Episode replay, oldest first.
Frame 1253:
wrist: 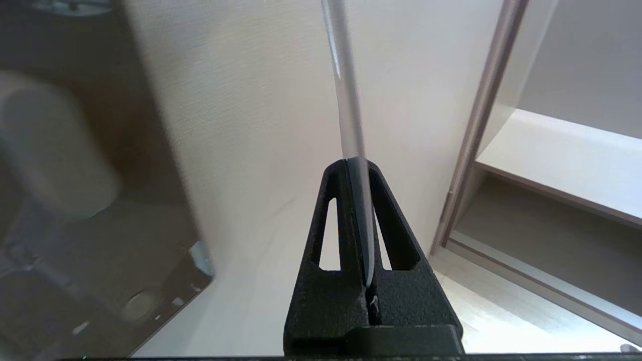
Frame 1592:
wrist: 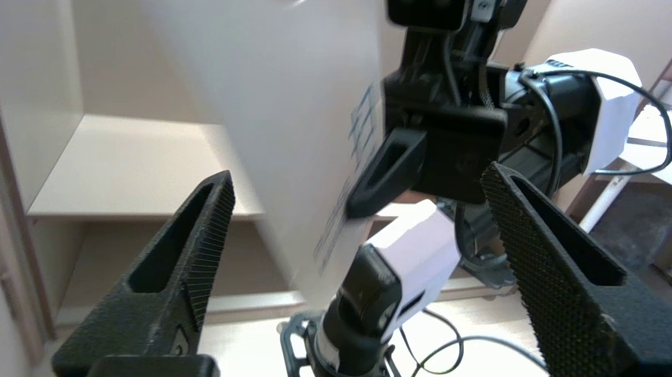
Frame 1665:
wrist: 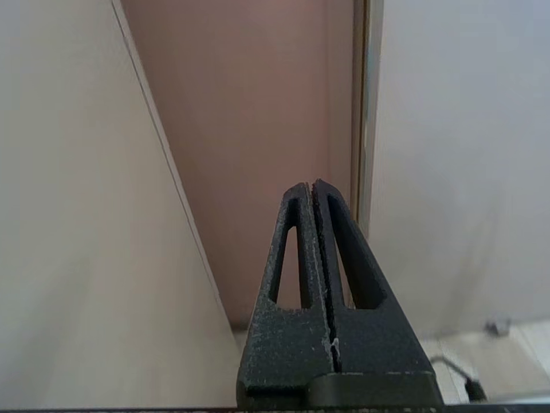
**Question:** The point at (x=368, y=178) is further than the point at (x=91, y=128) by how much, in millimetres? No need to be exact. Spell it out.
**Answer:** Three hundred four millimetres.

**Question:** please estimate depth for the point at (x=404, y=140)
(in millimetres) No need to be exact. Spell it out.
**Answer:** Six hundred forty-six millimetres.

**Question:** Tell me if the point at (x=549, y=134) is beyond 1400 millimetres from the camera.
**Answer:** No.

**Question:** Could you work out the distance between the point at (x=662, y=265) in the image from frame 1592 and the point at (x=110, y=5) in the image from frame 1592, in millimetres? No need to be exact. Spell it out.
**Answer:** Two thousand four hundred thirty-four millimetres.

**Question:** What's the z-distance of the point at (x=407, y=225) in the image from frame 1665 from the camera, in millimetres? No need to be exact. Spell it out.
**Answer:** Seven hundred fifty-two millimetres.

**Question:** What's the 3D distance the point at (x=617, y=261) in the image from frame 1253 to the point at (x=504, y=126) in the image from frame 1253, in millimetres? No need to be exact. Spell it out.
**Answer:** Five hundred seventy-four millimetres.

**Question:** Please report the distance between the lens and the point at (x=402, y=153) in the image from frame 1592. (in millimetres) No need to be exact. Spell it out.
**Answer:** One hundred ninety-nine millimetres.

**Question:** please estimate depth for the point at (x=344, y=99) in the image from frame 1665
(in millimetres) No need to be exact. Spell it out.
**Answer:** Six hundred sixty millimetres.

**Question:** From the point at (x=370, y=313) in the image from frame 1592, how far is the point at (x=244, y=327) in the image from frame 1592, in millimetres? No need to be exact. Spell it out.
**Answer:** Six hundred ninety-eight millimetres.

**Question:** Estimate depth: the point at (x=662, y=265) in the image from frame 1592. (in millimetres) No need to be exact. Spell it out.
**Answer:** One thousand seven hundred eighty-four millimetres.

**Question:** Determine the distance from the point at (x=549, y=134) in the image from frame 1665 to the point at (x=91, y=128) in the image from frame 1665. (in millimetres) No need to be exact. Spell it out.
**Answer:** Seven hundred twenty-three millimetres.

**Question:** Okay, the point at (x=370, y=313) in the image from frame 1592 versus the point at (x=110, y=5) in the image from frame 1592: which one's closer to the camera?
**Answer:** The point at (x=370, y=313) in the image from frame 1592.

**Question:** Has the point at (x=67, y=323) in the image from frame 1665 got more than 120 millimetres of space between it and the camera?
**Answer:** Yes.

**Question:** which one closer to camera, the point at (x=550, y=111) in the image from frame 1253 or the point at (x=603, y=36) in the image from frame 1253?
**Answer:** The point at (x=603, y=36) in the image from frame 1253.

